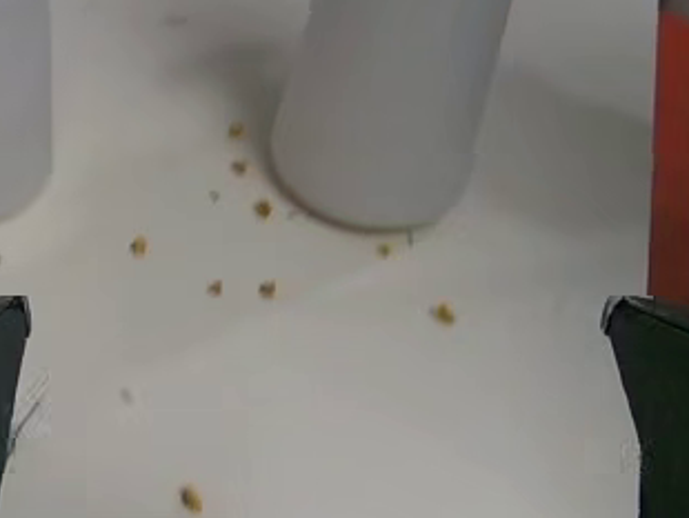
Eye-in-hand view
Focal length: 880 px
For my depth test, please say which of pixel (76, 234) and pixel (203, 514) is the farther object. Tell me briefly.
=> It would be pixel (76, 234).
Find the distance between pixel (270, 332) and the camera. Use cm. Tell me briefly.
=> The depth is 29.8 cm.
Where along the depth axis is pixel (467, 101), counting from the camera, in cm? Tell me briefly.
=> Depth: 30.8 cm.
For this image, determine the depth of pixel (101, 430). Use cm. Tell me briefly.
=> Looks like 25.7 cm.
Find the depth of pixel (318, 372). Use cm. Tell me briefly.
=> Maybe 29.0 cm.
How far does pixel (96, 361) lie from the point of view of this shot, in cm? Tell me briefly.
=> Somewhere near 27.4 cm.
